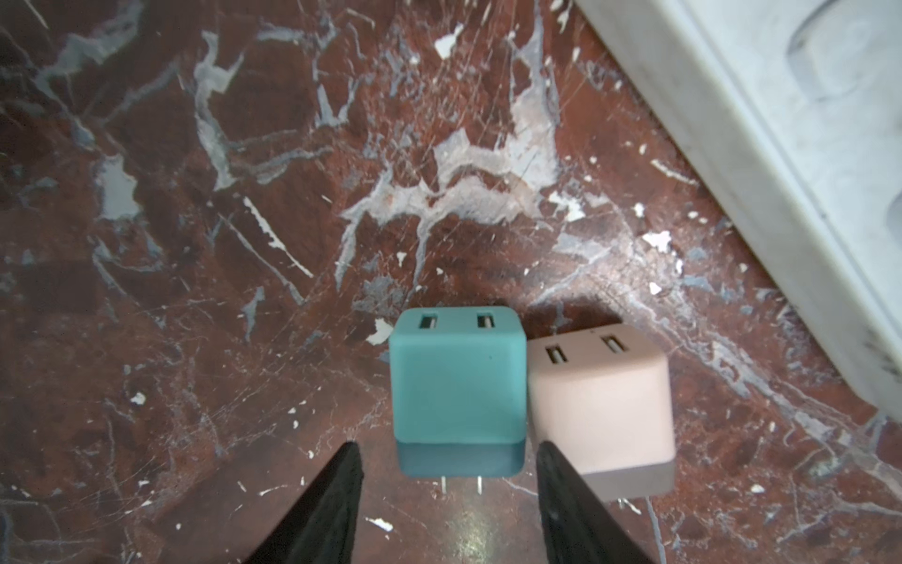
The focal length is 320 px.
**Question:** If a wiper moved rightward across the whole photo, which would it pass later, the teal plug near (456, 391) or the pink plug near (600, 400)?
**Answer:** the pink plug

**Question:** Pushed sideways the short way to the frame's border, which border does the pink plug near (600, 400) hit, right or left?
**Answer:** right

